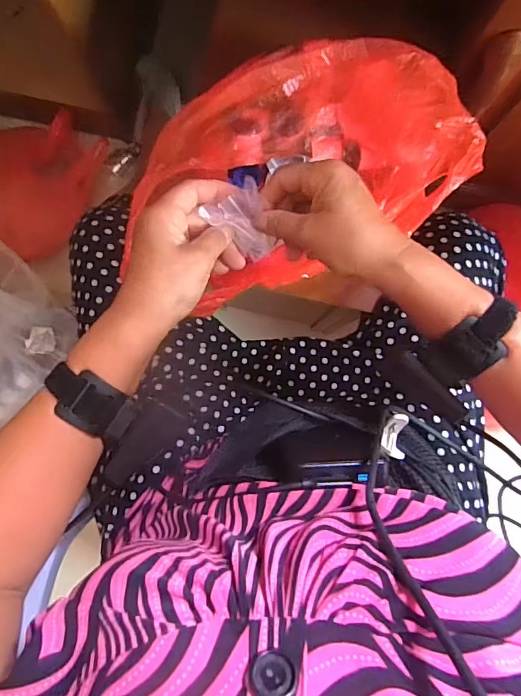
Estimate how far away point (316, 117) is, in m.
0.400
